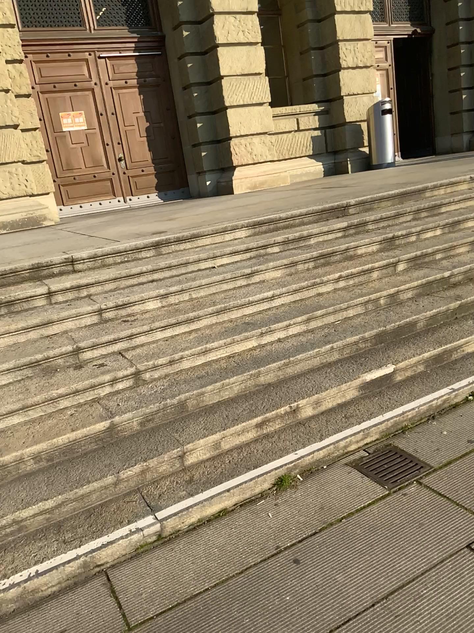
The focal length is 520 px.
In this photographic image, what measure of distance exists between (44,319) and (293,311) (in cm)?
174

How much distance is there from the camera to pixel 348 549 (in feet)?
7.08

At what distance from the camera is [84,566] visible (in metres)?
2.25

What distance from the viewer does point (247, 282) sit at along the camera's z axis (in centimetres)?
408

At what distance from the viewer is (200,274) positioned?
4.11m

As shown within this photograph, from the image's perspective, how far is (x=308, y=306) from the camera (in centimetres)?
392

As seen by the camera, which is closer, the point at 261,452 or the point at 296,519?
the point at 296,519

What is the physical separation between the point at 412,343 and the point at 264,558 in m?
1.97

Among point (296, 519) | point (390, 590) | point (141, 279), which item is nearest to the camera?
point (390, 590)

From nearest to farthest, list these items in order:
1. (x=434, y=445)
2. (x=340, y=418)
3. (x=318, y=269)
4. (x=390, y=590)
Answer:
(x=390, y=590)
(x=434, y=445)
(x=340, y=418)
(x=318, y=269)

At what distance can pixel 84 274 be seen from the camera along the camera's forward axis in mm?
4020

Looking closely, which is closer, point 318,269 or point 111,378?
point 111,378

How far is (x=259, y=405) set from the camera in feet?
9.97

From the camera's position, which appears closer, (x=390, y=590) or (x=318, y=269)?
(x=390, y=590)

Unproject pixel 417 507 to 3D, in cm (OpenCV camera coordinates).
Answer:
(82, 89, 235)

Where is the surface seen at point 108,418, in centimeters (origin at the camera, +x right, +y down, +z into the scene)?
(-70, 60, 288)

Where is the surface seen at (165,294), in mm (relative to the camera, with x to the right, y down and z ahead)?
(-519, -113, 3857)

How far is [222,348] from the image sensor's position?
343 cm

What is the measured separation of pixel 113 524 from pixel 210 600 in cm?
64

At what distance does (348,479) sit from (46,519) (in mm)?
1458

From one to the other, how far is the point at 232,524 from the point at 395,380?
57.7 inches

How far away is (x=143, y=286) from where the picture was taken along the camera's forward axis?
3.89m

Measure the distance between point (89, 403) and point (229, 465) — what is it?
88cm
